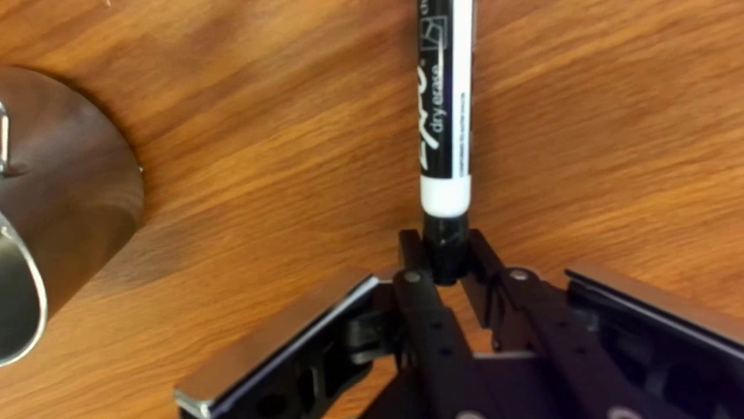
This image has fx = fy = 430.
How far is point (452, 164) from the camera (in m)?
0.142
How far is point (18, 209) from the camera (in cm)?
12.5
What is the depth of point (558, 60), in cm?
15.1
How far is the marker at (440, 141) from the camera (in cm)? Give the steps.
True size ≈ 1.6 cm
Opposite edges: (420, 141), (470, 141)
Apparent size = 470 - 420 = 50 px
Depth = focal length * true size / apparent size = 430 * 1.6 / 50 = 13.8 cm
